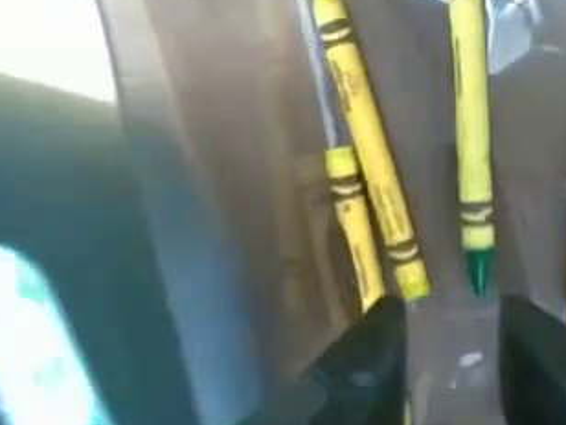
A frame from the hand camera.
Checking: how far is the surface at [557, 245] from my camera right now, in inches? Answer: 5.8
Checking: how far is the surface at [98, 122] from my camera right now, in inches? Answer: 7.8
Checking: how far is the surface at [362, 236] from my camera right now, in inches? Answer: 6.4
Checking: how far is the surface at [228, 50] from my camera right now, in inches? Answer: 7.0
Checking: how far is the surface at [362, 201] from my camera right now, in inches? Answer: 6.4
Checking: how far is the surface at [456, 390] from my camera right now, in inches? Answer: 6.5
